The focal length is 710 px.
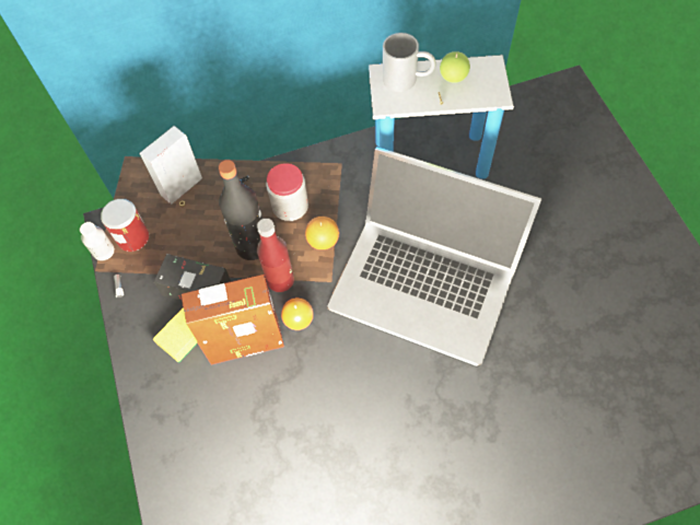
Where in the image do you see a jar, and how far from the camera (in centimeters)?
[287,191], 149.7 centimeters

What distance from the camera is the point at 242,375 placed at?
1433 mm

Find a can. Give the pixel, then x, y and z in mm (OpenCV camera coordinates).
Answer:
[125, 224], at (-474, -79, 1482)

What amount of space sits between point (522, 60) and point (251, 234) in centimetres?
160.5

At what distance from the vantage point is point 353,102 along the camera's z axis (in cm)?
213.3

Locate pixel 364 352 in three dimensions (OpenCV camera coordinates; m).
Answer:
(0.030, 0.185, 1.447)

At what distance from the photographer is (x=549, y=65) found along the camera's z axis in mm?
2622

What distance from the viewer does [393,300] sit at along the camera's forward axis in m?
1.49

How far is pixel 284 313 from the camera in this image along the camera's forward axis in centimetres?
143.8

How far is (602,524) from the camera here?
128.1 centimetres

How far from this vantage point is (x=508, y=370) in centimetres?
141.9

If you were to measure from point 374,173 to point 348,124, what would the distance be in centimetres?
78.9

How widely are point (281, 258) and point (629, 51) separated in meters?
1.87

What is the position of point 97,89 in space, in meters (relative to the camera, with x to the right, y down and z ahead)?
(-0.632, -0.434, 1.760)

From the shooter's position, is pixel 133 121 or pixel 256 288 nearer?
pixel 256 288

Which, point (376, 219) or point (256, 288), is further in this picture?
point (376, 219)

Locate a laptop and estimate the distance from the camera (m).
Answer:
(434, 256), 1.530 m

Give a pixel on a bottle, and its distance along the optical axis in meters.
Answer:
(96, 241), 1.506 meters

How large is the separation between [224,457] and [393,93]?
0.80 metres

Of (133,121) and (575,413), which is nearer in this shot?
(575,413)

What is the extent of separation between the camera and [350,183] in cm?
164.0
